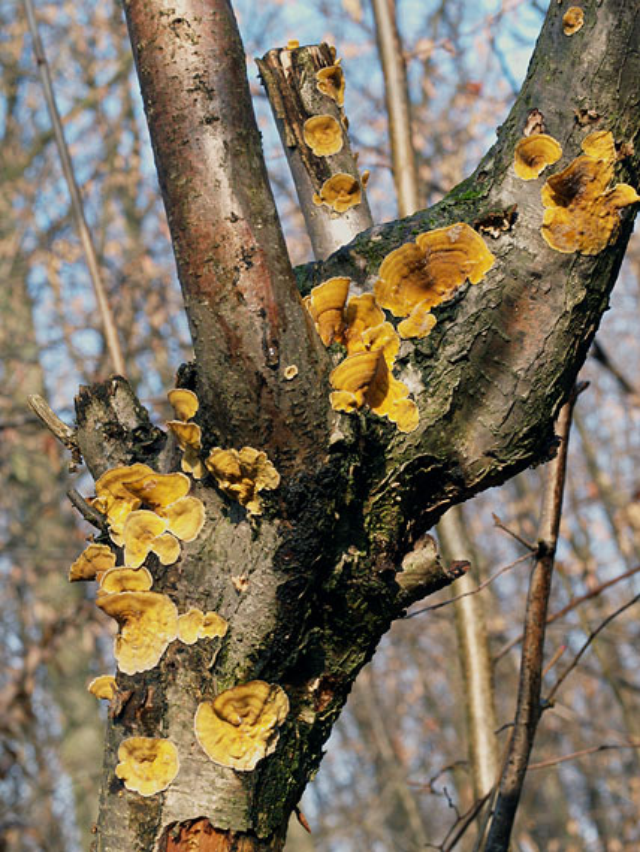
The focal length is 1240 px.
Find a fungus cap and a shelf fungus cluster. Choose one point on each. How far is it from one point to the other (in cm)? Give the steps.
Fungus cap: at (431, 268), depth ≈ 50.4 cm
Shelf fungus cluster: at (404, 301), depth ≈ 50.9 cm
Difference in the image plane ≈ 1.7 cm
Depth difference = 50.9 − 50.4 = 0.5 cm
Straight-line distance = √(difference in the image plane² + depth difference²) = √(1.7² + 0.5²) = 1.8 cm
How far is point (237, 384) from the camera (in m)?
0.477
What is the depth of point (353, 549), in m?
0.495
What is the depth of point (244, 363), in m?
0.476
